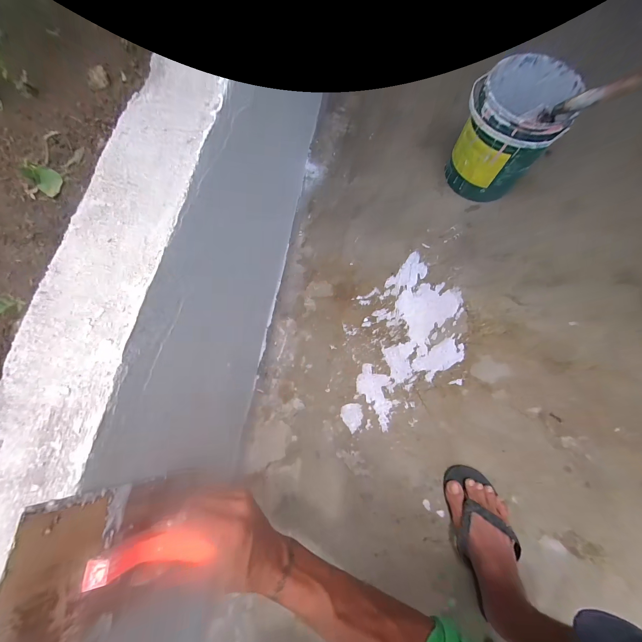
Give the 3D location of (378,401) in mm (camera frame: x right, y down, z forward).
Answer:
(116, 161, 582)

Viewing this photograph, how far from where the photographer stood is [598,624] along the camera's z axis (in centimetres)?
27.9

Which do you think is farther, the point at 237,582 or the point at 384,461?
the point at 384,461

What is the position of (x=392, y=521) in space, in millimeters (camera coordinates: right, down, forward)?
(130, 365, 528)

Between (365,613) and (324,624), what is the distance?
0.138 ft

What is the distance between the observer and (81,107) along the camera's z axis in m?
0.343

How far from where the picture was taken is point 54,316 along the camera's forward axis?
24.3 cm

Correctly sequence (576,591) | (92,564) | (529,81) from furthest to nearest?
(529,81) > (576,591) > (92,564)

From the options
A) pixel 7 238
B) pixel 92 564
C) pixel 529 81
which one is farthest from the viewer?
pixel 529 81

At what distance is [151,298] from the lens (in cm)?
25.2

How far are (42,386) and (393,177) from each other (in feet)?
2.421

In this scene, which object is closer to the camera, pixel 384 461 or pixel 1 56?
pixel 1 56

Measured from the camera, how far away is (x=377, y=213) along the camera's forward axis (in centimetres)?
68.4

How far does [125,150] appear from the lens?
0.291 meters

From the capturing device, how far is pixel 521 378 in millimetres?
592

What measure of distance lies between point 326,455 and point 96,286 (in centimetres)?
47.3

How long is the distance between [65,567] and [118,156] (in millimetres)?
345

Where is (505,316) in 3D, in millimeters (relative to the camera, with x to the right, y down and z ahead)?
(400, -9, 629)

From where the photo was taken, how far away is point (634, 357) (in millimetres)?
656

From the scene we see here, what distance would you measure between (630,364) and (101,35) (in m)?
1.137

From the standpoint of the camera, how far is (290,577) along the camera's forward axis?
0.292 meters

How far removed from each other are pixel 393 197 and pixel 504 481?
0.638 metres

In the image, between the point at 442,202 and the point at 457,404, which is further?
the point at 442,202
